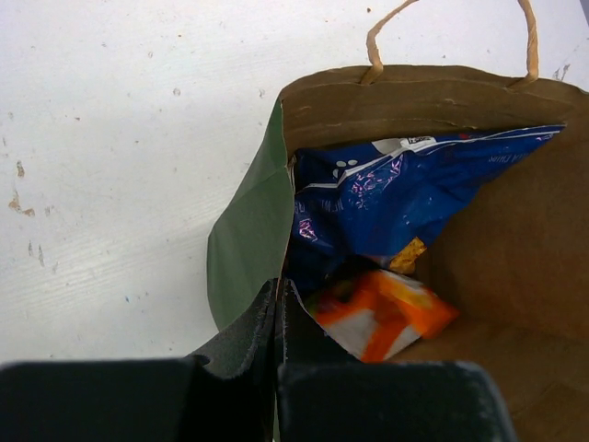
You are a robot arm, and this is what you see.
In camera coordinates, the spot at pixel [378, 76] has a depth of 0.160 m.
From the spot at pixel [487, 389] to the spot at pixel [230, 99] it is 0.397 m.
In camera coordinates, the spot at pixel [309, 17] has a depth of 0.424 m.
